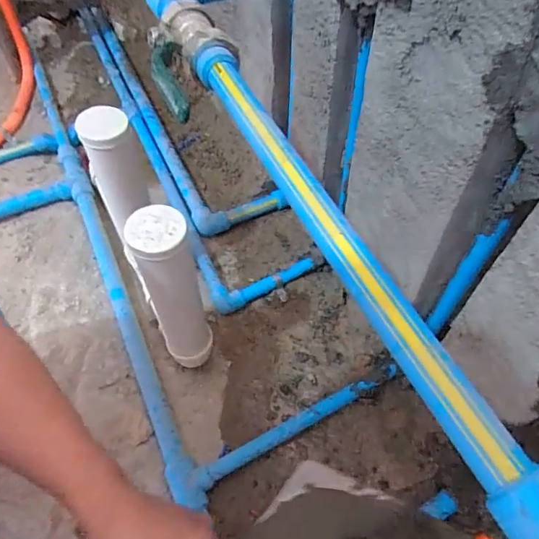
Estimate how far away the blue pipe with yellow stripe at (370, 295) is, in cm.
28.0
